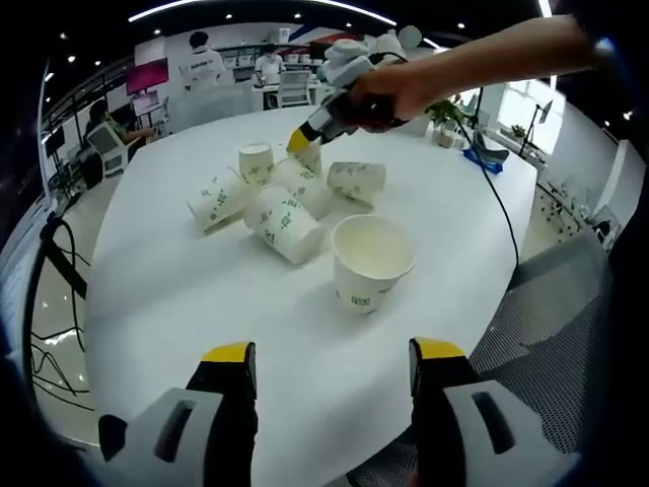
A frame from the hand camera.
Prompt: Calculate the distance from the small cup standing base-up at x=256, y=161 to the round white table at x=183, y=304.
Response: 0.228 meters.

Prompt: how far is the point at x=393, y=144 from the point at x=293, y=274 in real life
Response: 0.572 meters.

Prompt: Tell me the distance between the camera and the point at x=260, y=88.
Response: 2.264 meters.

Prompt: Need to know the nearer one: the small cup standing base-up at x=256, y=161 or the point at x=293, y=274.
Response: The point at x=293, y=274.

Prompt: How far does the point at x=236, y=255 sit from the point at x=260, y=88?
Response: 3.043 meters.

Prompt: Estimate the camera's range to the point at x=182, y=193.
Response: 0.356 meters.

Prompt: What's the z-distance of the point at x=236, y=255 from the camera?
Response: 0.259 meters.

